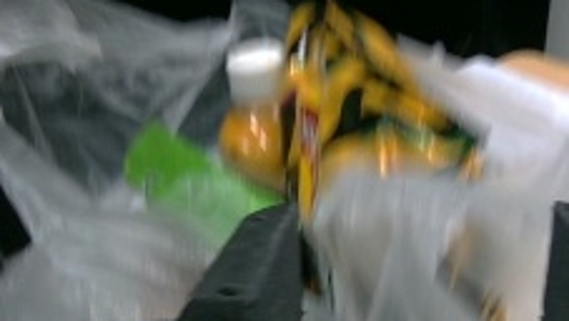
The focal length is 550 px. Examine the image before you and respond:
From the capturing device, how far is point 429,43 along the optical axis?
5.111ft

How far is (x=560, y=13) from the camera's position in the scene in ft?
5.099

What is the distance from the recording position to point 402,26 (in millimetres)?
1503

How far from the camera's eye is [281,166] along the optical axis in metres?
0.284

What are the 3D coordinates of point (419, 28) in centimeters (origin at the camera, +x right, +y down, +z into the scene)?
(38.3, -37.0, 152.5)

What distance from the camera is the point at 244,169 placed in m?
0.290

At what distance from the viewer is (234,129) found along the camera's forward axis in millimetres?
294

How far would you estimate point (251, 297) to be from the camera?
0.237 feet

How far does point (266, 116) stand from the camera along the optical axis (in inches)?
11.33

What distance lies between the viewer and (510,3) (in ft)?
4.895
